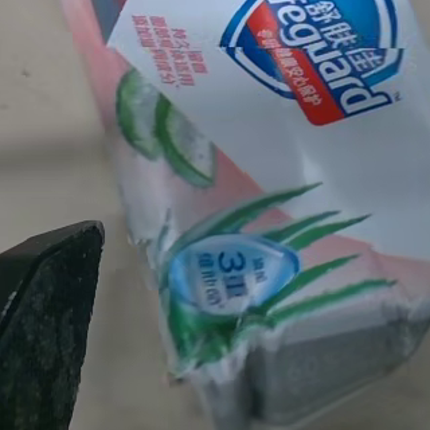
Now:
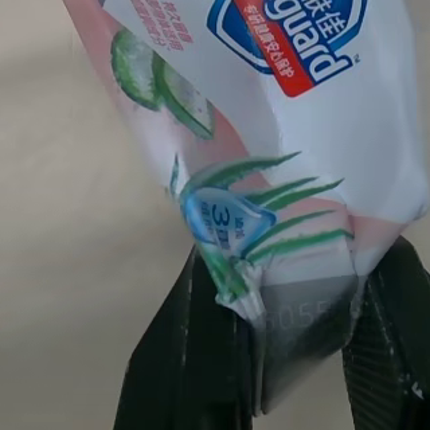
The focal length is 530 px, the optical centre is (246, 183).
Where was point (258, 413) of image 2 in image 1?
on the gripper
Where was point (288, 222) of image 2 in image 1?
moved
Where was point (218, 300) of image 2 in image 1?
on the gripper
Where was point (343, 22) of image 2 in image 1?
moved
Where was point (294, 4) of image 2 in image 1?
moved
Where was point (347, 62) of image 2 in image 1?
moved
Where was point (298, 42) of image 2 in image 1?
moved
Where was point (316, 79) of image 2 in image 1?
moved
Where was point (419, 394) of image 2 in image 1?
on the gripper
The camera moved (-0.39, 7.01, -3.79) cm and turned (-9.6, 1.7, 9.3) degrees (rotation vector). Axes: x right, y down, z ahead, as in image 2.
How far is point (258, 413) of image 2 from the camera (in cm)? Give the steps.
Match in image 1: it moves with the camera, so can't triangulate
Estimated depth ≈ 7.5 cm
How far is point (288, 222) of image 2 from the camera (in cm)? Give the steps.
Match in image 1: it moved, so can't triangulate
Estimated depth ≈ 6.9 cm
